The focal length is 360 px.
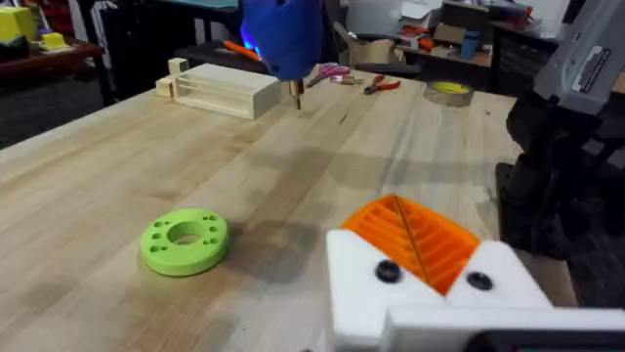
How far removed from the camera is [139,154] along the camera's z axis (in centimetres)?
54.4

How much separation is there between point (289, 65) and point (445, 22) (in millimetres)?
2404

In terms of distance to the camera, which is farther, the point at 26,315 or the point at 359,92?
the point at 359,92

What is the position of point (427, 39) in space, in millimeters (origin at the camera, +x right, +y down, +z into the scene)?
(753, -897, 2281)

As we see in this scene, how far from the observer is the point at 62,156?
0.526 metres

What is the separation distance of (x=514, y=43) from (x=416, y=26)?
1.255 meters

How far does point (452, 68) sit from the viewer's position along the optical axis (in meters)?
2.273

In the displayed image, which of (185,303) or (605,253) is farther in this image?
(605,253)

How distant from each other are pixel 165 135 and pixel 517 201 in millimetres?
541

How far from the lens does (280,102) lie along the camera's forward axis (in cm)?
75.3

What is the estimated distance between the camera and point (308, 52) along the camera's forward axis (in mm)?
214

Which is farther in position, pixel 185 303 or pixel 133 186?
pixel 133 186

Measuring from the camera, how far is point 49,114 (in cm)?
263.4

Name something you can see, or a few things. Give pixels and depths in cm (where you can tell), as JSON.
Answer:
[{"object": "green ring dish", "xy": [184, 241]}, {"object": "wooden block", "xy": [229, 90], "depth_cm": 67.3}, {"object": "tape roll", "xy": [449, 92], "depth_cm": 79.3}]

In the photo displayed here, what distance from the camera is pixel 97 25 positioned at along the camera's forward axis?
2.247 meters

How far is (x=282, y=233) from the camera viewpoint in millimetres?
414

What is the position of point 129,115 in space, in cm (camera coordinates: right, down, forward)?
(-33.2, -11.7, 65.5)
